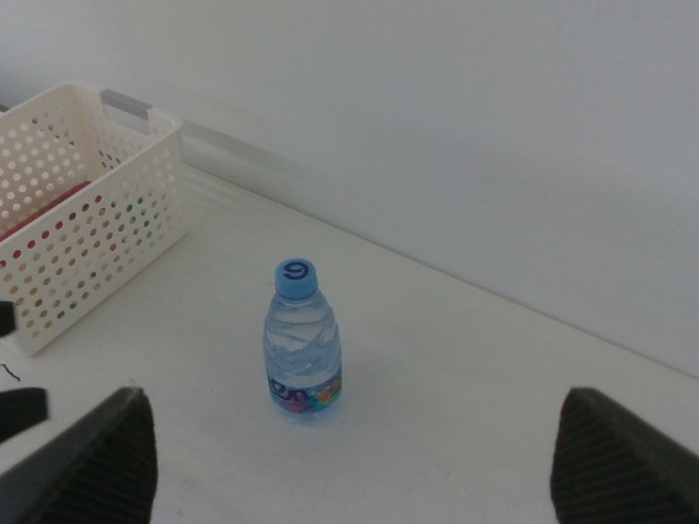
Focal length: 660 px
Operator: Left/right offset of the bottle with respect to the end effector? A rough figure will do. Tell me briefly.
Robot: Looks like 18 mm left.
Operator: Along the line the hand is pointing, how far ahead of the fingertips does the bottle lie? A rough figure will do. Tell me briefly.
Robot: Approx. 352 mm.
